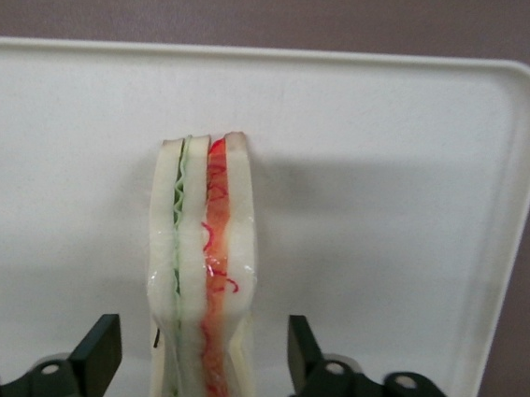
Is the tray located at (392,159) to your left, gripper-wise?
no

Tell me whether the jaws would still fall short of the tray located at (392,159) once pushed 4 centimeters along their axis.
yes

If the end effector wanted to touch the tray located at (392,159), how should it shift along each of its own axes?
right: 10.5 centimeters, up: 7.3 centimeters, forward: 5.9 centimeters

